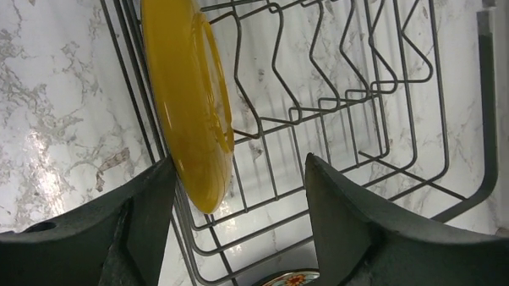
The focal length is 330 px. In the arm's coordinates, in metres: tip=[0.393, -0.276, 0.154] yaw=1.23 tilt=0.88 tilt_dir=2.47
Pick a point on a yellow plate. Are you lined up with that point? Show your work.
Yellow plate: at (184, 67)
Where the gripper would land if lowered vertically: (234, 162)
Offset right in the picture ≈ -0.027 m
Offset up in the picture ≈ 0.040 m
Picture right, in the arm's axes = (cos(yaw), sin(yaw)) = (cos(1.23), sin(1.23)) = (0.334, 0.942)
Picture up, in the arm's axes = (-sin(yaw), cos(yaw)) = (-0.942, 0.334)
Move = offset right × picture right + offset up × picture up = -0.027 × (0.334, 0.942) + 0.040 × (-0.942, 0.334) = (-0.047, -0.012) m
Goal = tip + move = (0.393, -0.276) + (-0.047, -0.012) = (0.346, -0.288) m
Length of the move = √((-0.047)² + (-0.012)²) = 0.049 m
Lined up (within 0.02 m)? 0.049 ≥ 0.02, so no
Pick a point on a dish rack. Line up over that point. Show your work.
Dish rack: at (382, 62)
Where the gripper would land if lowered vertically: (234, 162)
Offset right in the picture ≈ 0.214 m
Offset up in the picture ≈ 0.070 m
Picture right, in the arm's axes = (cos(yaw), sin(yaw)) = (cos(1.23), sin(1.23)) = (0.334, 0.942)
Picture up, in the arm's axes = (-sin(yaw), cos(yaw)) = (-0.942, 0.334)
Move = offset right × picture right + offset up × picture up = 0.214 × (0.334, 0.942) + 0.070 × (-0.942, 0.334) = (0.006, 0.225) m
Goal = tip + move = (0.393, -0.276) + (0.006, 0.225) = (0.399, -0.051) m
Length of the move = √(0.006² + 0.225²) = 0.225 m
Lined up to begin with (within 0.02 m)? 0.225 ≥ 0.02, so no
